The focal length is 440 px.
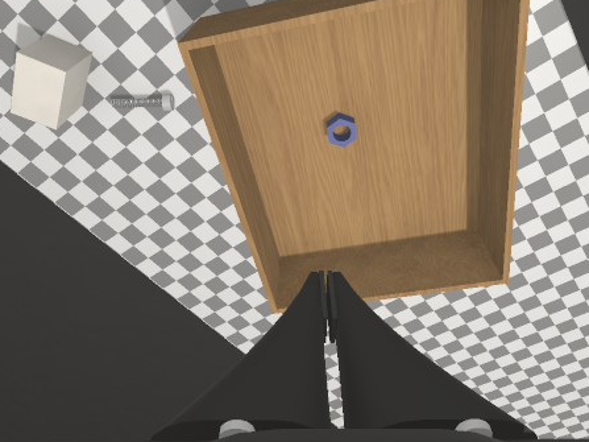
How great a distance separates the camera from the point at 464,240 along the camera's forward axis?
473mm

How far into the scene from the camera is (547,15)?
347 millimetres

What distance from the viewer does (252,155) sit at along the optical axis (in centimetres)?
43.0

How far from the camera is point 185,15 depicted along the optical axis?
35.5 cm

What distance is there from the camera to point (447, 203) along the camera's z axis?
45.9cm

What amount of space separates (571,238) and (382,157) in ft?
0.787

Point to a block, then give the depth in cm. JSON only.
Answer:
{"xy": [49, 81], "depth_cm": 33.9}

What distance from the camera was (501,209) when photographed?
0.387m

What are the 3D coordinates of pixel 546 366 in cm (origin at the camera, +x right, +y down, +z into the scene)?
(34.9, 19.9, 62.5)

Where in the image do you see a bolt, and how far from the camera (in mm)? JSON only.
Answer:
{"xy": [164, 102], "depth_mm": 387}

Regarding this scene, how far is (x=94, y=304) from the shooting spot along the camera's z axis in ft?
5.605

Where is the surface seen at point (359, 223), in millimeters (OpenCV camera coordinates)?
(70, 2, 478)

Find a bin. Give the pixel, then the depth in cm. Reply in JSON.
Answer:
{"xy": [406, 111], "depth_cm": 39.8}

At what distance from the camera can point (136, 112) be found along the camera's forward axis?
40.9cm

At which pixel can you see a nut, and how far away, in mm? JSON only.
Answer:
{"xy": [345, 137], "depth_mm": 406}
